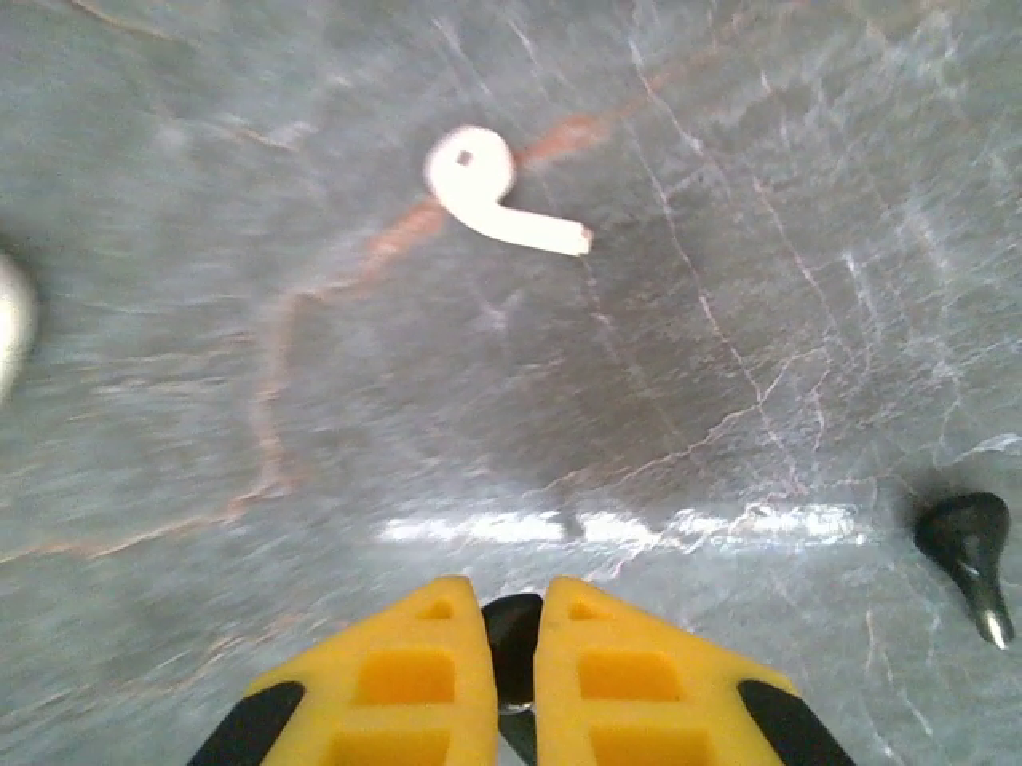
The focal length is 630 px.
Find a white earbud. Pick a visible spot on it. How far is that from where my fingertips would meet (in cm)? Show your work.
Where the fingertips would meet: at (519, 612), depth ~ 9.3 cm
White earbud: at (470, 168), depth ~ 11.7 cm
Forward = object depth - fingertip depth = 11.7 - 9.3 = 2.4 cm
Right of the fingertips ~ -0.9 cm
Down from the fingertips ~ -7.5 cm
Distance = sqrt(forward**2 + right**2 + down**2) = sqrt(2.4**2 + (-0.9)**2 + (-7.5)**2) = 7.9 cm
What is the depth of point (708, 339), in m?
0.122
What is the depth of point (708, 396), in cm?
12.4
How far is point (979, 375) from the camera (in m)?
0.115
